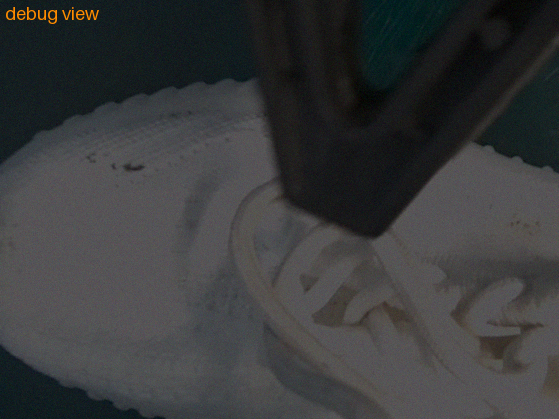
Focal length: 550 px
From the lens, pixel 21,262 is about 0.160 m away.
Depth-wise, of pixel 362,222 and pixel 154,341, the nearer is pixel 362,222.
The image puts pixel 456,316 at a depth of 0.116 m.
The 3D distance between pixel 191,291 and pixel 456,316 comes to 0.067 m.
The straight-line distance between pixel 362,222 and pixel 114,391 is 0.108 m.
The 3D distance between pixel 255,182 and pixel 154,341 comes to 0.046 m.
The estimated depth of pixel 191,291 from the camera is 0.150 m.
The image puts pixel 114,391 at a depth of 0.162 m.
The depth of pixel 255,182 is 0.142 m.
